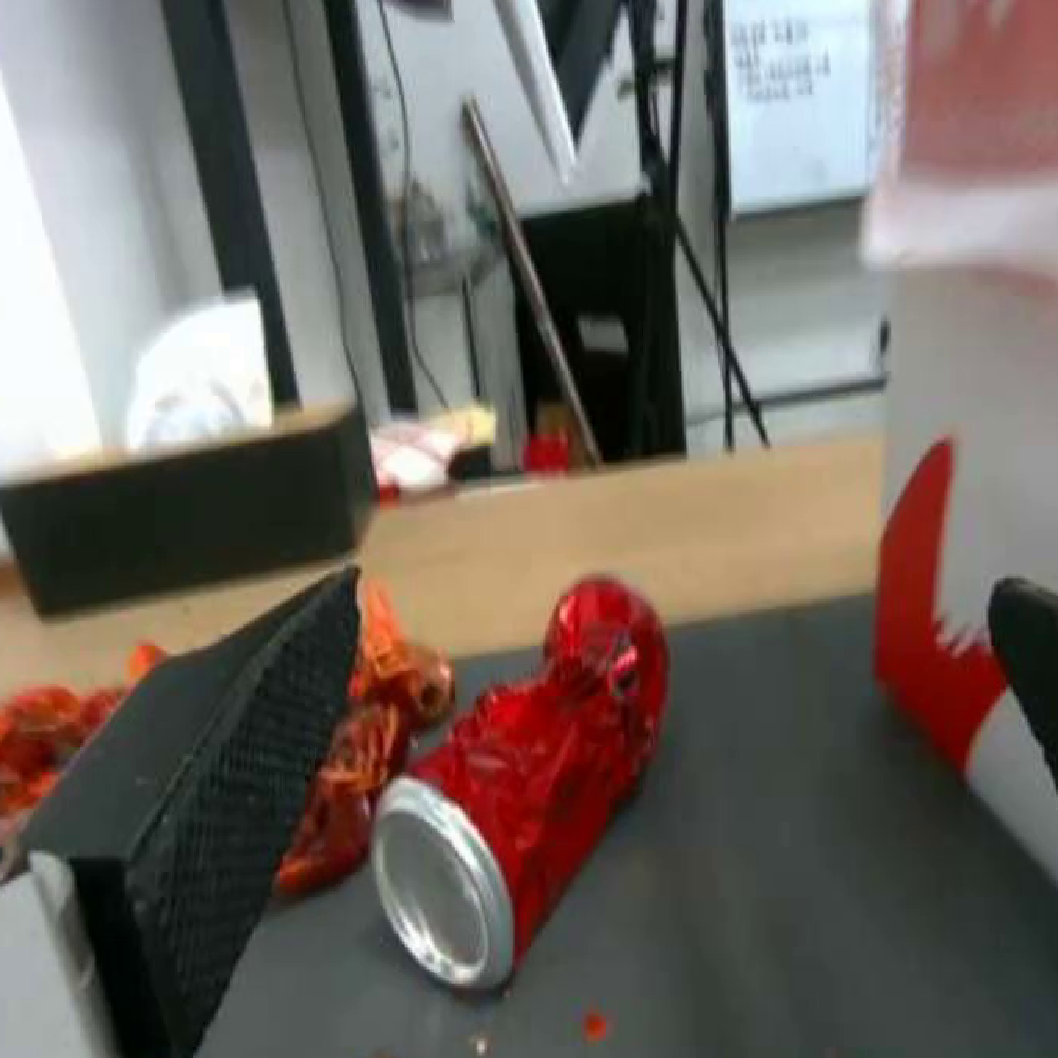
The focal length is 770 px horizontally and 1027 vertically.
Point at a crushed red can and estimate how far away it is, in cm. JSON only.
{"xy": [489, 827], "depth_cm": 23.6}
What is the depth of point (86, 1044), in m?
0.061
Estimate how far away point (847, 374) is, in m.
2.689
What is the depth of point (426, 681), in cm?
35.8
